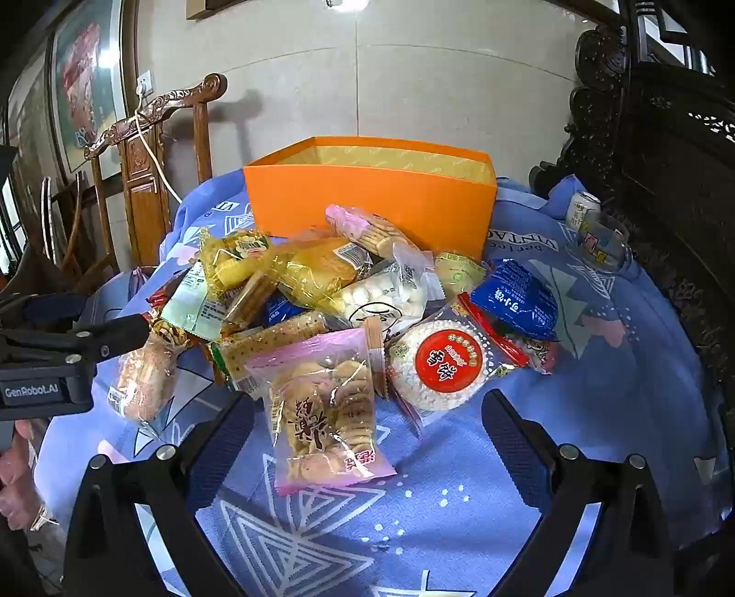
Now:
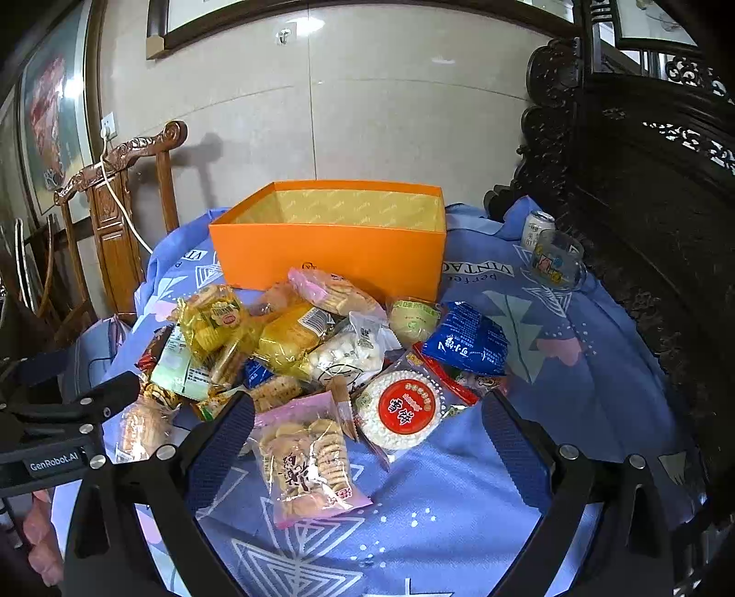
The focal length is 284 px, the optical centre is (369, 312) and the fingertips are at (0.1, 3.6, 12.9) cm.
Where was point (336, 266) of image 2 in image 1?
[377, 209]
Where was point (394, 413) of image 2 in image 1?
[434, 366]
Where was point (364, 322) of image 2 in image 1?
[408, 261]
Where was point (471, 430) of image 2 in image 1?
[518, 395]
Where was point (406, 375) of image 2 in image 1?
[450, 325]
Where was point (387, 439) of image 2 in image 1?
[422, 397]
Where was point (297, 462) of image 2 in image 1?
[312, 410]
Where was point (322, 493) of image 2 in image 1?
[338, 454]
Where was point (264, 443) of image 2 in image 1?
[276, 384]
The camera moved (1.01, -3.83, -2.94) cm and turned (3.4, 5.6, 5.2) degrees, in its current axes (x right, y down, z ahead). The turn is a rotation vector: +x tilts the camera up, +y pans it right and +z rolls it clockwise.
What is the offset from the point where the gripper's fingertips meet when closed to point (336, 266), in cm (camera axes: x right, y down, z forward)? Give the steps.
Same point in image 1: (377, 209)
Lens distortion: too large to triangulate
Depth by eye ≈ 35.9 cm
Right of the camera ≈ -4.3 cm
Down from the camera ≈ -6.0 cm
From the fingertips = (right, down, depth) − fingertips = (-4.3, -6.0, 35.9) − (0.1, 3.6, 12.9) = (-4.4, -9.6, 23.0) cm
Between the fingers? no
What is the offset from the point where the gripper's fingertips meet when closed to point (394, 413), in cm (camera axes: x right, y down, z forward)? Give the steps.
Same point in image 1: (434, 366)
Lens distortion: too large to triangulate
Depth by eye ≈ 23.2 cm
Right of the camera ≈ 2.2 cm
Down from the camera ≈ 8.6 cm
From the fingertips = (right, down, depth) − fingertips = (2.2, 8.6, 23.2) − (0.1, 3.6, 12.9) = (2.1, 5.0, 10.3) cm
Between the fingers? no
